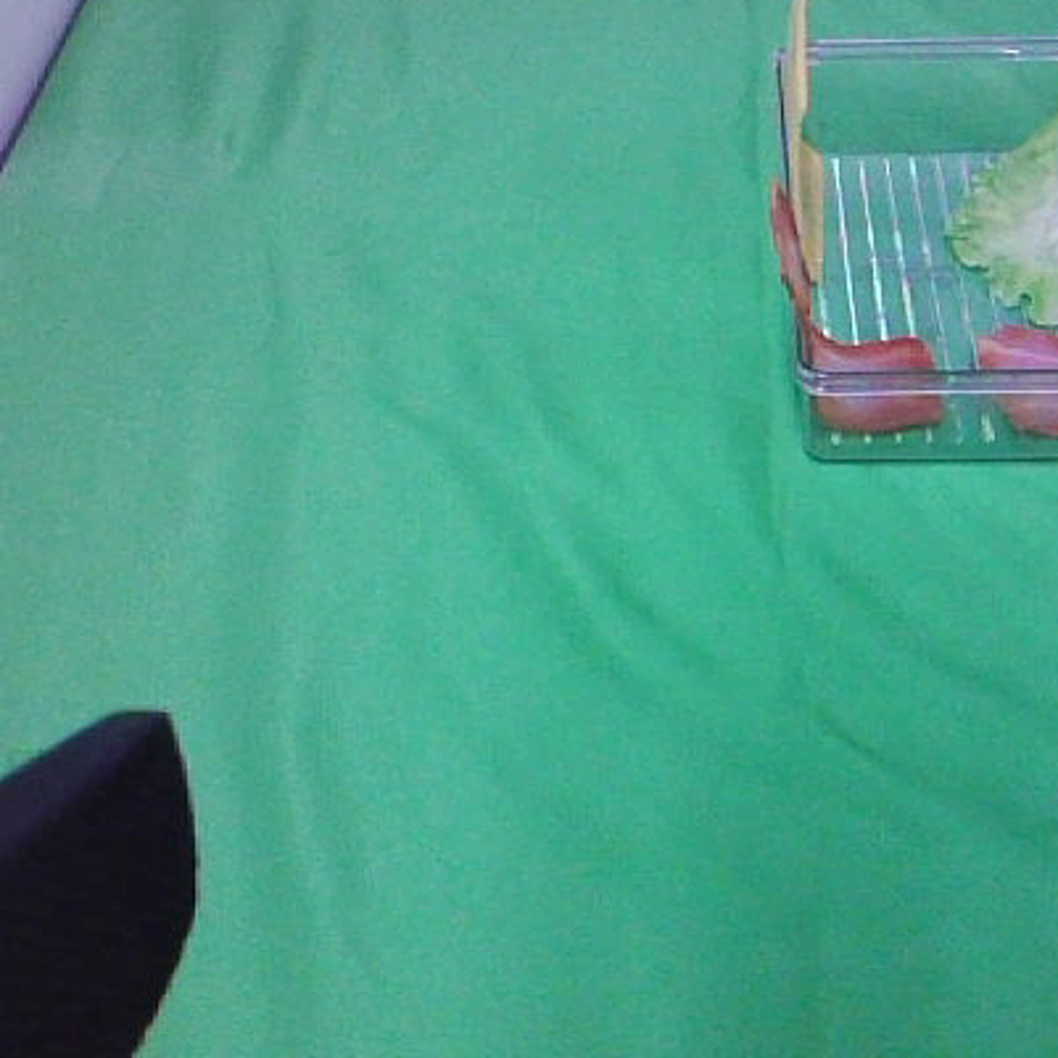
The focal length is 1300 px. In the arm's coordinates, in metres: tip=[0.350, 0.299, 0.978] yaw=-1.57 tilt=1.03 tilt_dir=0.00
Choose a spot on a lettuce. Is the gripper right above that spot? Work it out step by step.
Lettuce: at (1048, 220)
Spot straight below the gripper: below the picture
Gap right in the picture ≈ 0.142 m
Gap up in the picture ≈ 0.347 m
Picture right, in the arm's axes = (cos(yaw), sin(yaw)) = (cos(-1.57), sin(-1.57)) = (0.001, -1.000)
Picture up, in the arm's axes = (-sin(yaw), cos(yaw)) = (1.000, 0.001)
Move = gap right × picture right + gap up × picture up = 0.142 × (0.001, -1.000) + 0.347 × (1.000, 0.001) = (0.347, -0.142) m
Target = tip + move = (0.350, 0.299) + (0.347, -0.142) = (0.697, 0.157) m
Distance to move = √(0.347² + (-0.142)²) = 0.375 m
Lined up (within 0.02 m)? 0.375 ≥ 0.02, so no
